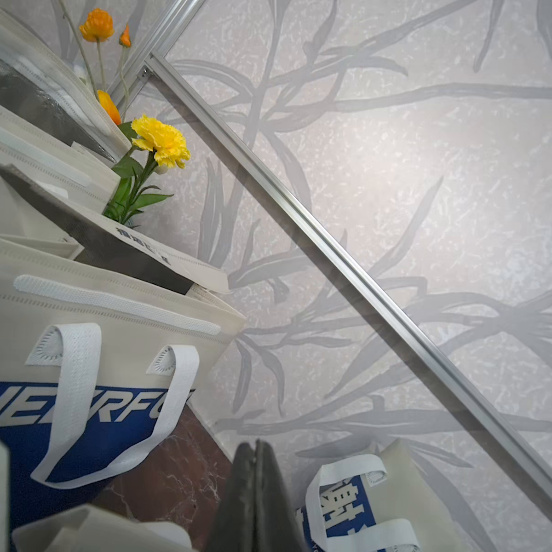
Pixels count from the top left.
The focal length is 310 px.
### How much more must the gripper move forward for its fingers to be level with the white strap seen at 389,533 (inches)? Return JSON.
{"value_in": 5.4}

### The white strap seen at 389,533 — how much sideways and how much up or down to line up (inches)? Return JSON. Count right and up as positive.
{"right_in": 6.3, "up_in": -12.7}

